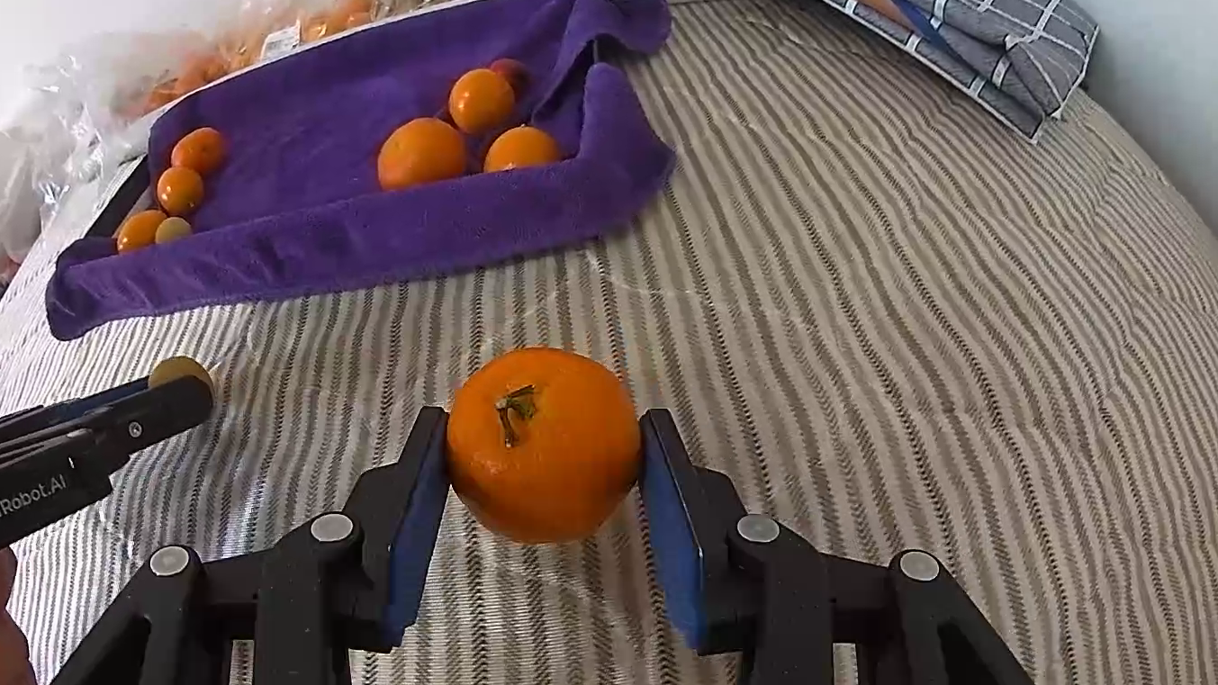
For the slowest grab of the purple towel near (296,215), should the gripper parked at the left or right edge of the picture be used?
right
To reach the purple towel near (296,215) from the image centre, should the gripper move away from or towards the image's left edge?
towards
